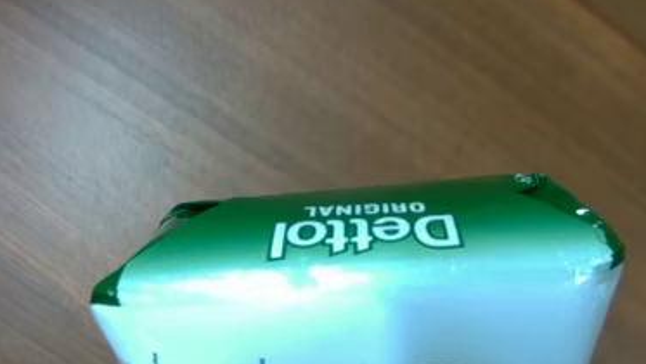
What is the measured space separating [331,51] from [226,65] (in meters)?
0.070

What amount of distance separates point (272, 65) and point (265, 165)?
6.9 centimetres

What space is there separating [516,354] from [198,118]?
0.331m

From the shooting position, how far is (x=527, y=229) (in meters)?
0.061

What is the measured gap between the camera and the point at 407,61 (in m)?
0.391

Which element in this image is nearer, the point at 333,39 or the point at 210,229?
the point at 210,229

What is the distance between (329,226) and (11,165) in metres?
0.342

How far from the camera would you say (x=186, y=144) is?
36.5 cm

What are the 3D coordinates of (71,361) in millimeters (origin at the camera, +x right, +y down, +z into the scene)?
(-140, 102, 329)

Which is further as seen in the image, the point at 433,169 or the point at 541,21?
the point at 541,21

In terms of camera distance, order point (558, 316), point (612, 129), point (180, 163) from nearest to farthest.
point (558, 316) → point (180, 163) → point (612, 129)

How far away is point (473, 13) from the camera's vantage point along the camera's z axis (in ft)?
1.326

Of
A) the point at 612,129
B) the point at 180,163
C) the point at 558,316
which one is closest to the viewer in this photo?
the point at 558,316

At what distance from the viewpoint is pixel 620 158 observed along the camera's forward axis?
385 mm

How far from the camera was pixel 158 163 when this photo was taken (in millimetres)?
361

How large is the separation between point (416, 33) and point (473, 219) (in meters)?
0.353

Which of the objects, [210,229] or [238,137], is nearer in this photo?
[210,229]

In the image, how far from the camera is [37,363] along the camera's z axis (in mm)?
328

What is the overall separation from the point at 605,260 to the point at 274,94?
0.333 m

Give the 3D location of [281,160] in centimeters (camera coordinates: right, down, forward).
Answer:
(-2.5, -1.3, 36.7)

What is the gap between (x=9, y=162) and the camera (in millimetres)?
354

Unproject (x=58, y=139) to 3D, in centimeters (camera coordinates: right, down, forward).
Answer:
(-15.8, -2.5, 36.0)

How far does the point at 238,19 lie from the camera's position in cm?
38.9
